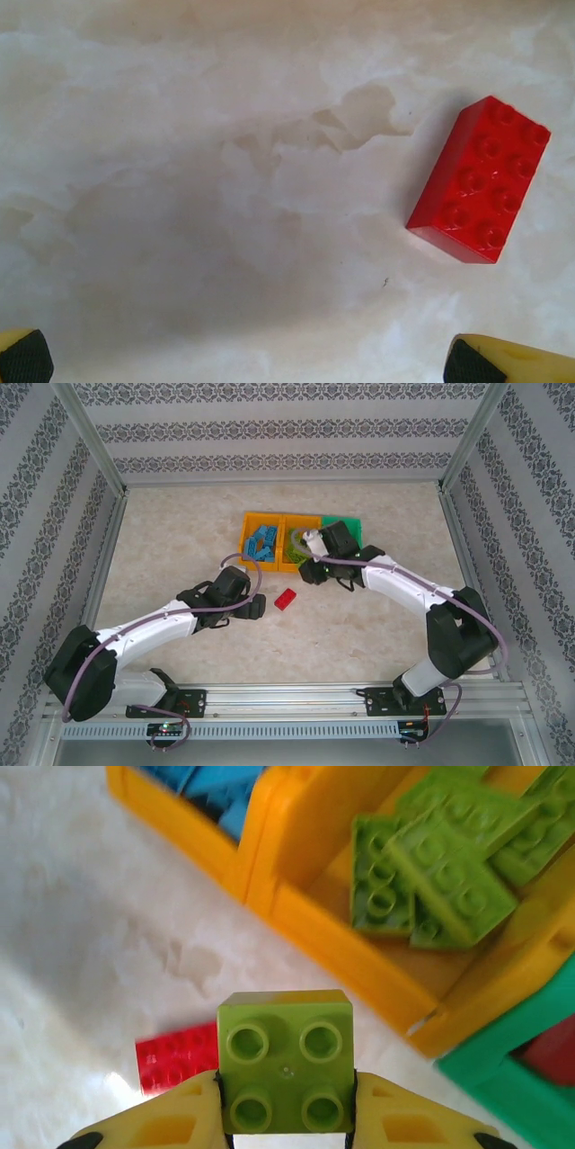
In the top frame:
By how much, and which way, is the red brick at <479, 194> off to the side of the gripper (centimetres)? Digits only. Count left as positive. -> -9.3
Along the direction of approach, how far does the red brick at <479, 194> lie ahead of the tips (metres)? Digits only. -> 0.077
